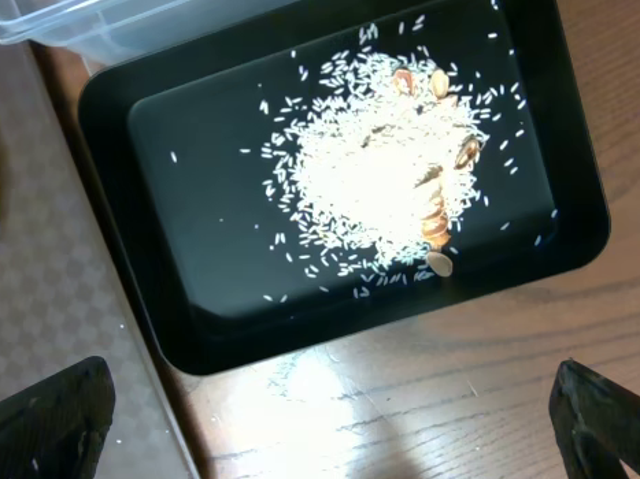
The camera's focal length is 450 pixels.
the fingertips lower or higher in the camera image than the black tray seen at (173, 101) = lower
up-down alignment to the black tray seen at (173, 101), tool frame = up by 3.1 centimetres
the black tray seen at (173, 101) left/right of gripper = left
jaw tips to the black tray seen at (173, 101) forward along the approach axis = 22.5 centimetres
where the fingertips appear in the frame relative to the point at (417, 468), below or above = above
